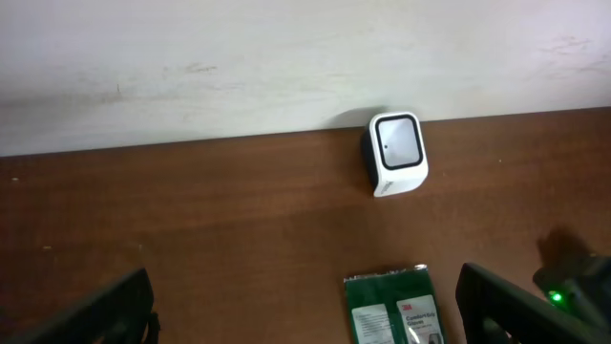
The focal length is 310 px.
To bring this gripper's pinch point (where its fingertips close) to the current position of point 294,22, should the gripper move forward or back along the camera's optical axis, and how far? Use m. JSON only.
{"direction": "forward", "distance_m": 0.251}

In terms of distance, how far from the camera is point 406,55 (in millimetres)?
429

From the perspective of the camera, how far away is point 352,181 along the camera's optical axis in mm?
546

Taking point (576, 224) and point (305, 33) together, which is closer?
point (305, 33)

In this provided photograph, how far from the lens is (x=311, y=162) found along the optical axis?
21.66 inches

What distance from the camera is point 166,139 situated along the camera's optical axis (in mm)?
523

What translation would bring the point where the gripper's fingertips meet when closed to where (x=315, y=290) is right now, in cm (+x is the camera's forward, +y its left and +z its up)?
(37.0, -1.3, -14.3)

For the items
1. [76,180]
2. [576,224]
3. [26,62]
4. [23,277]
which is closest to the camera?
[26,62]

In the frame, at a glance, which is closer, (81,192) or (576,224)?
(81,192)

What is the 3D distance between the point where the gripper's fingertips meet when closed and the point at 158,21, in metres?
0.329

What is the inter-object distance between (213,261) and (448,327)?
369 millimetres

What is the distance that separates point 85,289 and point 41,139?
23.6cm

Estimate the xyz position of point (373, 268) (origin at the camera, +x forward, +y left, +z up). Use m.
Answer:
(0.490, -0.105, -0.149)

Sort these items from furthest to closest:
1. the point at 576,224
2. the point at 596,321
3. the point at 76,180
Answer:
the point at 576,224, the point at 76,180, the point at 596,321

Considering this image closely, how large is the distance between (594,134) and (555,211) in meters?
0.239

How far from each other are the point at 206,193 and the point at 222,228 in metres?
0.066

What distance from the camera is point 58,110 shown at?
414 millimetres

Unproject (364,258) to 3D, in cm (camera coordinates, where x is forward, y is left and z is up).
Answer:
(49.5, -9.0, -13.5)

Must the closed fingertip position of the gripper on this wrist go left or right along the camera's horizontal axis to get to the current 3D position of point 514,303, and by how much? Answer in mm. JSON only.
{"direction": "right", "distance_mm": 48}

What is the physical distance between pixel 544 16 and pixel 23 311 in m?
0.788

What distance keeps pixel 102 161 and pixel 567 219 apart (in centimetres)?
83.0

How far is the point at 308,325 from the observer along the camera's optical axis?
445 mm

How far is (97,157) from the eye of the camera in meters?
0.504

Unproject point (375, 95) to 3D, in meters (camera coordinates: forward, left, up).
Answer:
(0.508, -0.111, 0.128)

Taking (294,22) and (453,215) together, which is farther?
(453,215)

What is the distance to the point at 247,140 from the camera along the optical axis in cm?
55.1

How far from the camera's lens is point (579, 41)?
46.0cm
